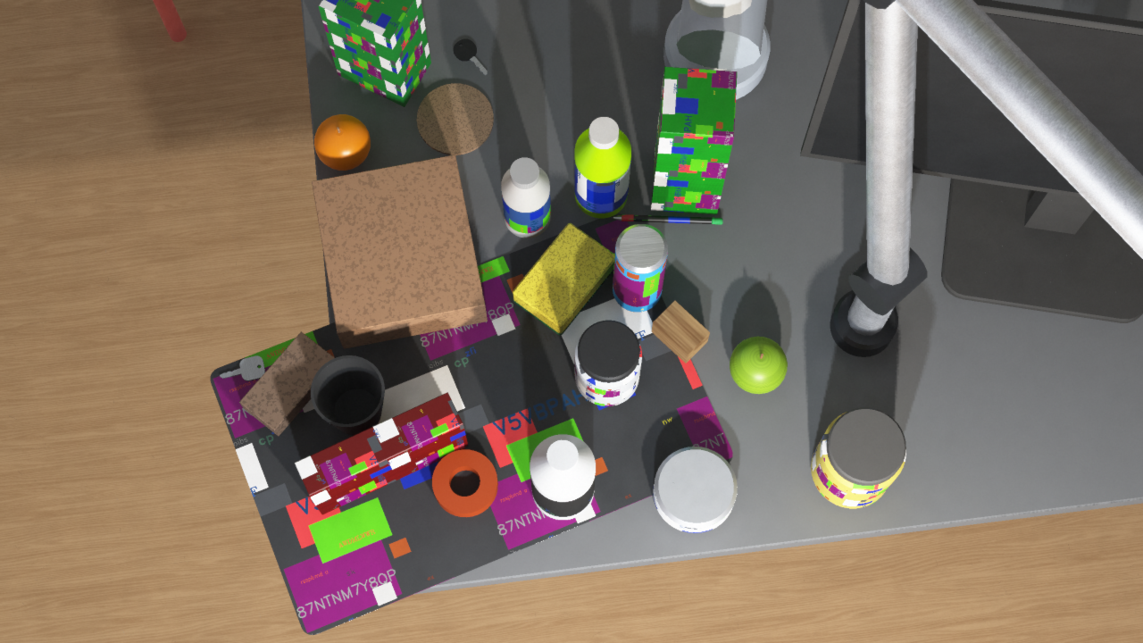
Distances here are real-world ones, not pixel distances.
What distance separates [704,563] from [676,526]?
0.862 m

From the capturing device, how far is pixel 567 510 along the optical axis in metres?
1.771

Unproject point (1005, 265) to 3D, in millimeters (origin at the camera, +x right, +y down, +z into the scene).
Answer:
(467, -60, 1893)

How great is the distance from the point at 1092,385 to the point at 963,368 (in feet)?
0.447

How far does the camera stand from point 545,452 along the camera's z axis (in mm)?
1709

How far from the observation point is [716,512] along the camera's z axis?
5.852ft

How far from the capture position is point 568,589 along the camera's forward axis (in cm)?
262.9

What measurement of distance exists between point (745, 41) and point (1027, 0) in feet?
1.267

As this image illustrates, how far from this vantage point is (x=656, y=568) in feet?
8.659

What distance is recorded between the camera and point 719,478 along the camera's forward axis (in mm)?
1794

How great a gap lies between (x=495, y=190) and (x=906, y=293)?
47.8cm

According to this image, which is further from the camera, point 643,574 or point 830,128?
point 643,574

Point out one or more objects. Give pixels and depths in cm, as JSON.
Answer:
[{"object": "box", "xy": [693, 139], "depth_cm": 173.4}]

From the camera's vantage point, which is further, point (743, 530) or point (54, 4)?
point (54, 4)

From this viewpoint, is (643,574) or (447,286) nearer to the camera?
(447,286)

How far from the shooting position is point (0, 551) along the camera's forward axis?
2646 mm

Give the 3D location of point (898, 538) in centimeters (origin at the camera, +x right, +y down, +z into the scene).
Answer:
(49.4, 32.7, 265.4)

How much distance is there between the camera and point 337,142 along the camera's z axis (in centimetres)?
188.8
